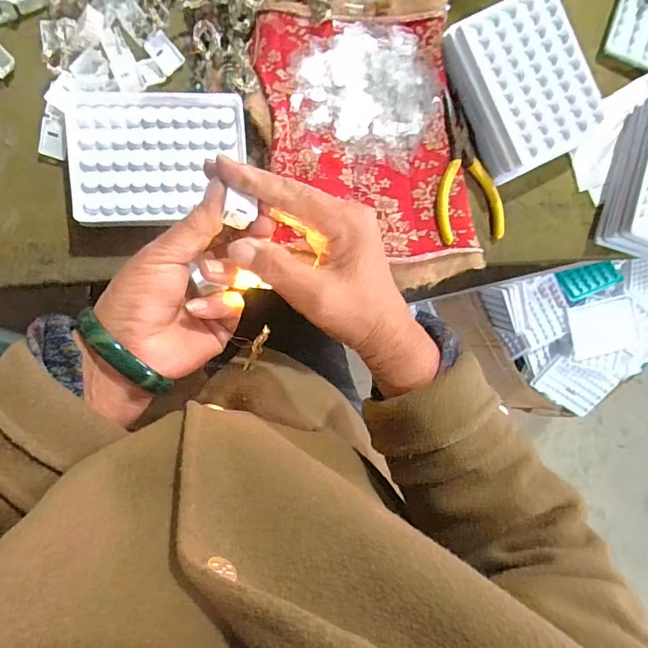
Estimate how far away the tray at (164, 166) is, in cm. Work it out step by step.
Opposite edges: (67, 159), (246, 159)
True span across the view ≈ 13.8 cm
Span in pixels = 246 - 67 = 179 px
Focal length ≈ 440 px
Depth = focal length * true span / span in pixels = 440 * 13.8 / 179 = 33.9 cm
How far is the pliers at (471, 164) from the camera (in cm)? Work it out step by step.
Opposite edges: (441, 97), (453, 242)
True span across the view ≈ 12.2 cm
Span in pixels = sqrt((453 - 441)^2 + (242 - 97)^2) = 145 px
Depth = focal length * true span / span in pixels = 440 * 12.2 / 145 = 37.0 cm
